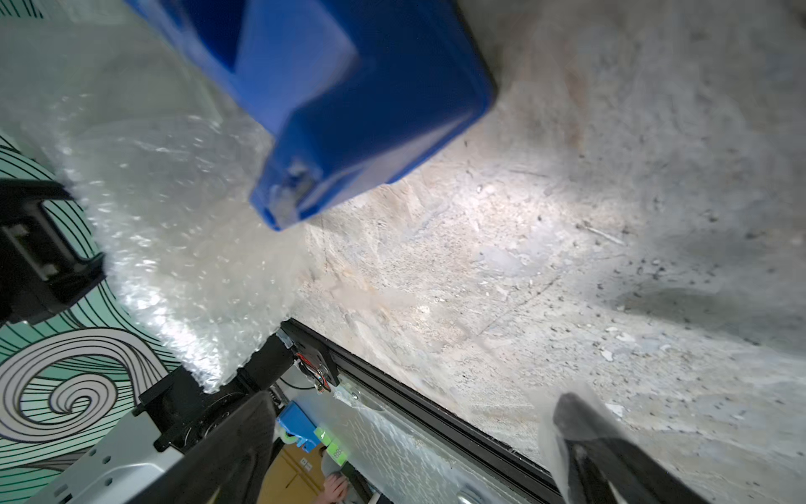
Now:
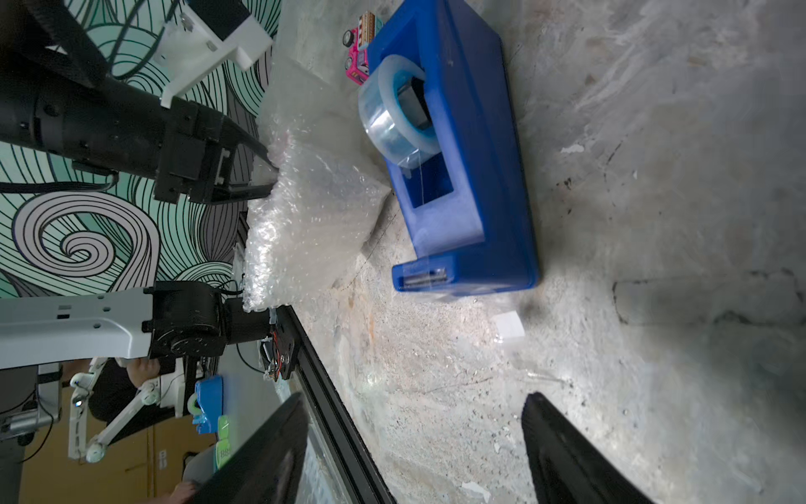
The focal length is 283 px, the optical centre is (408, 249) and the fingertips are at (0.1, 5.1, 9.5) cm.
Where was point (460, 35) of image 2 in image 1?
out of view
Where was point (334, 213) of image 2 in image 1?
[216, 205]
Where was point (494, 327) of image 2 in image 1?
[527, 207]
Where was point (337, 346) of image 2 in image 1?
[359, 334]
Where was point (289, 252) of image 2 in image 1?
[197, 297]
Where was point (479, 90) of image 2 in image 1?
out of view
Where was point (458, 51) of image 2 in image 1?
out of view
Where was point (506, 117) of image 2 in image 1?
out of view
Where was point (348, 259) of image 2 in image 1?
[299, 244]
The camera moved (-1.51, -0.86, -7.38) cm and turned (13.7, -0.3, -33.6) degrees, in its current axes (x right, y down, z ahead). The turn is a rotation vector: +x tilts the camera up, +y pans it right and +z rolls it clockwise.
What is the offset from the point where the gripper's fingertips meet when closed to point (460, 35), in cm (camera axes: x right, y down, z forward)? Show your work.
In image 1: out of view, so can't triangulate
Depth ≈ 14.1 cm
Right of the camera ≈ 2.6 cm
Down from the camera ≈ -10.0 cm
Offset = (right, down, depth) - fingertips = (2.6, -10.0, 14.1) - (0.1, 5.1, 9.5) = (2.5, -15.1, 4.6) cm
Between the fingers? no
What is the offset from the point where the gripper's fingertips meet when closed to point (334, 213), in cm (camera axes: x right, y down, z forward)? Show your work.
In image 1: (216, 205)
Lens distortion: small
Corrected for the turn = (216, 205) rotated by (-13.7, 0.3, 33.6) degrees = (262, 176)
Disparity in x = 262 - 334 = -72 px
Pixels from centre = 262 - 408 = -146 px
Depth = (focal length · move right - pixels from centre · move ahead) / disparity = (283 · (-1.51) - (-146) · (-7.38)) / (-72) = (-427.33 - 1077.48) / (-72) = -1504.81 / (-72) = 20.9 cm
Right of the camera ≈ -5.5 cm
Down from the camera ≈ -2.5 cm
Offset = (right, down, depth) - fingertips = (-5.5, -2.5, 20.9) - (0.1, 5.1, 9.5) = (-5.6, -7.6, 11.4) cm
Between the fingers? no
